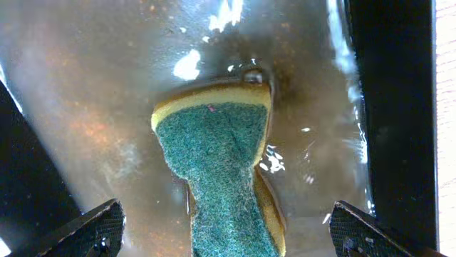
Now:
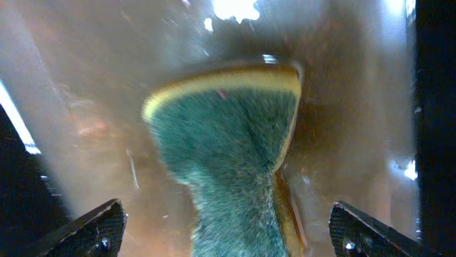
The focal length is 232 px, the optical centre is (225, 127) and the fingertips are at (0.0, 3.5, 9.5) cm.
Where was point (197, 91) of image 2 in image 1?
[192, 106]
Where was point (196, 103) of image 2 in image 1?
[191, 115]
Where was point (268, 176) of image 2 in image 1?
[249, 170]
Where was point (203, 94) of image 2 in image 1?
[197, 108]
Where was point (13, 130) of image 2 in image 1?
[34, 140]
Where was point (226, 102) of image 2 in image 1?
[214, 114]
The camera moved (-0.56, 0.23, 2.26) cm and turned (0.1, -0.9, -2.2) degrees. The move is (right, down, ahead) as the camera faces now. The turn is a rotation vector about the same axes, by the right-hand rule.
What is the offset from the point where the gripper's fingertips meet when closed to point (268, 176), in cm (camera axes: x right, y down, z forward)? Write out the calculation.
Match in image 1: (249, 170)
Lens distortion: small
With the camera's turn undone = (249, 170) rotated by (-0.1, 0.9, 2.2) degrees = (251, 171)
Disparity in x = 251 − 268 = -17 px
Pixels from centre = 251 − 225 = 26 px
Depth = (focal length × move right − pixels from centre × move ahead) ÷ disparity = (232 × (-0.56) − 26 × 2.26) ÷ (-17) = (-129.92 − 58.76) ÷ (-17) = -188.68 ÷ (-17) = 11.1 cm
Right of the camera = (x − centre x) × depth ÷ focal length = (268 − 225) × 11.1 ÷ 232 = 2.1 cm
Down from the camera = (y − centre y) × depth ÷ focal length = (176 − 127) × 11.1 ÷ 232 = 2.3 cm
Offset = (right, down, depth) − fingertips = (2.1, 2.3, 11.1) − (0.0, 3.5, 9.5) = (2.1, -1.2, 1.6) cm
Is that point where the fingertips would close? no
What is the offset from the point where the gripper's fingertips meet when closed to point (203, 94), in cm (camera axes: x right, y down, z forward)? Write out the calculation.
Match in image 1: (197, 108)
Lens distortion: small, but the parallax is too slight for a reliable depth
Depth by eye ≈ 9.6 cm
Right of the camera = (x − centre x) × depth ÷ focal length = (203 − 225) × 9.6 ÷ 232 = -0.9 cm
Down from the camera = (y − centre y) × depth ÷ focal length = (94 − 127) × 9.6 ÷ 232 = -1.4 cm
Offset = (right, down, depth) − fingertips = (-0.9, -1.4, 9.6) − (0.0, 3.5, 9.5) = (-0.9, -4.9, 0.1) cm
Is that point where the fingertips would close? no
